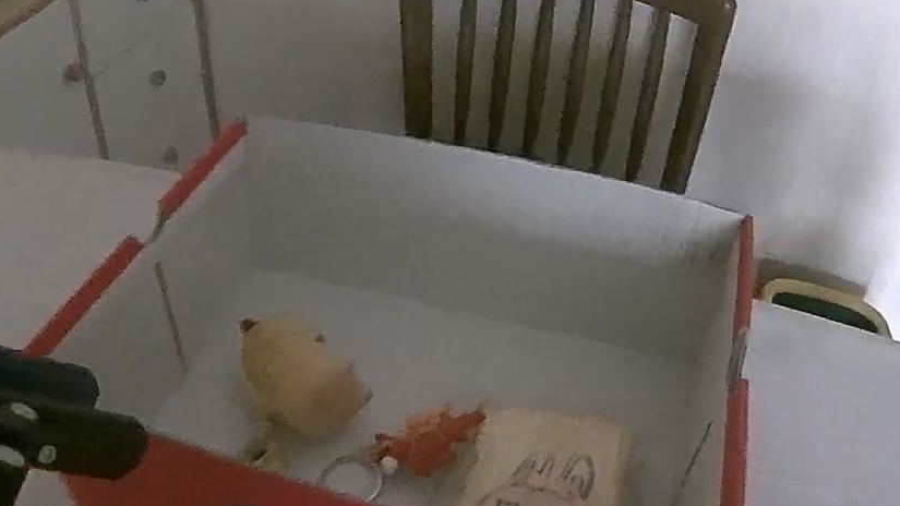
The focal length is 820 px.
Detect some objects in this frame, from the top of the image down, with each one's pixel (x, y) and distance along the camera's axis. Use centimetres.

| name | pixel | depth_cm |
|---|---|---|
| white drawer cabinet | [151, 103] | 110.6 |
| yellow plush toy | [289, 368] | 38.2 |
| red toy keychain | [430, 442] | 37.7 |

